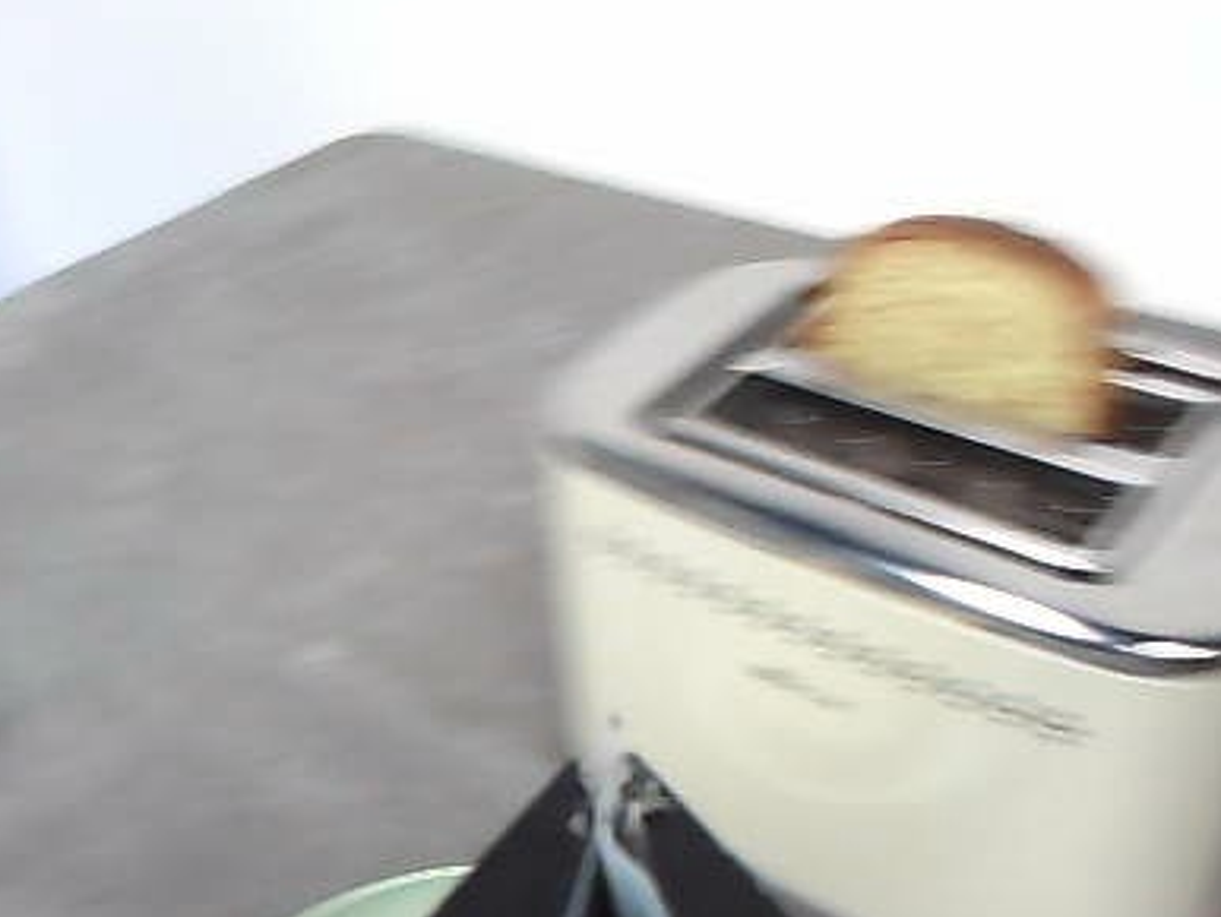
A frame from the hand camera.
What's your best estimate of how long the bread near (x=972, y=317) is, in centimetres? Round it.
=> 9 cm.
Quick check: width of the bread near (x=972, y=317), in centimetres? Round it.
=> 6 cm.
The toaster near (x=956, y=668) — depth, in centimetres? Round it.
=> 40 cm.
